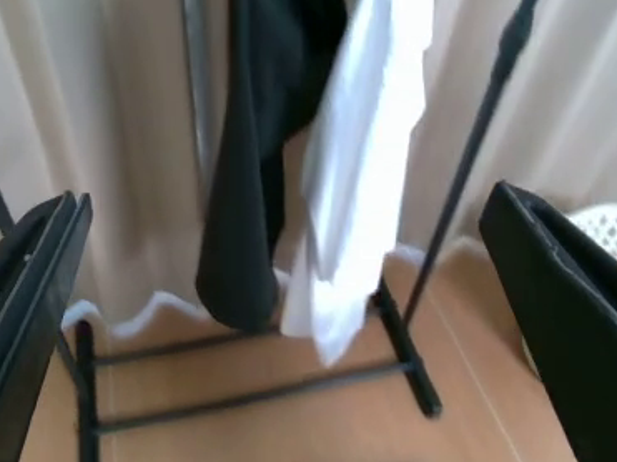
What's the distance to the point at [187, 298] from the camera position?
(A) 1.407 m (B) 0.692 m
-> A
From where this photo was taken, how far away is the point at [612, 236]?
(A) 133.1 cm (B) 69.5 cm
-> A
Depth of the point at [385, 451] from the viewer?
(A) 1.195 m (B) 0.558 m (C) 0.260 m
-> A
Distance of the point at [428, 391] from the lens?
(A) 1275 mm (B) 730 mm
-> A
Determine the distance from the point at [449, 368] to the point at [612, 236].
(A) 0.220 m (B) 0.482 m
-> B
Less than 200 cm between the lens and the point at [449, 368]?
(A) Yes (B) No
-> A
